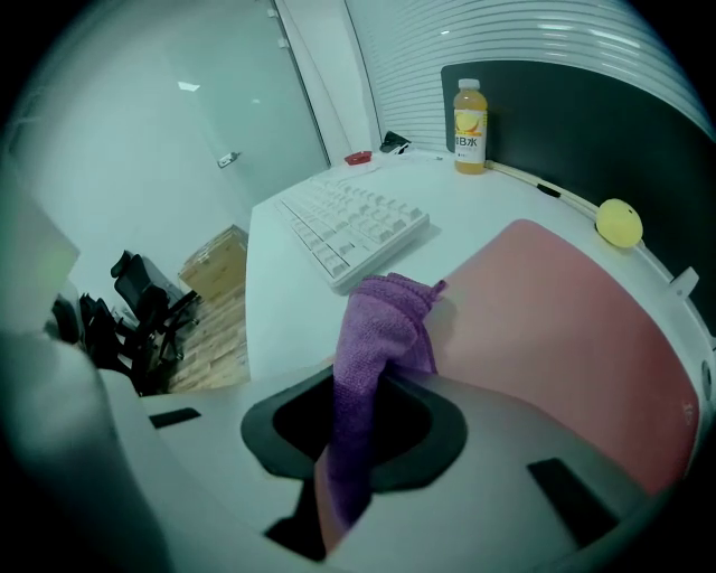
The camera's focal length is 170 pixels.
Q: How far is the spot at column 321, row 161 from me, looking through this camera? Tell me briefly.
A: 136.5 cm.
Q: How long would a straight line from the spot at column 321, row 161 to the spot at column 391, row 228 be? Answer in a sentence.
A: I'd say 165.8 cm.
Q: Compute the depth of the spot at column 235, row 362 in camera coordinates. Tell me briefly.
A: Somewhere near 101.3 cm.
Q: Looking at this photo, is the spot at column 391, row 228 or the spot at column 404, row 147 farther from where the picture was taken? Answer in a sentence.
A: The spot at column 404, row 147 is further.
Q: In this image, which is closer: the spot at column 458, row 166 or the spot at column 394, row 271? Answer in a sentence.
A: The spot at column 394, row 271 is closer.
Q: Distance between the spot at column 235, row 362 and the spot at column 404, row 147 please
Answer in a sentence.
A: It's about 157.7 cm.
Q: Along the viewing direction, how far away is the spot at column 318, row 290? Tell me briefly.
A: Roughly 18.1 cm from the viewpoint.
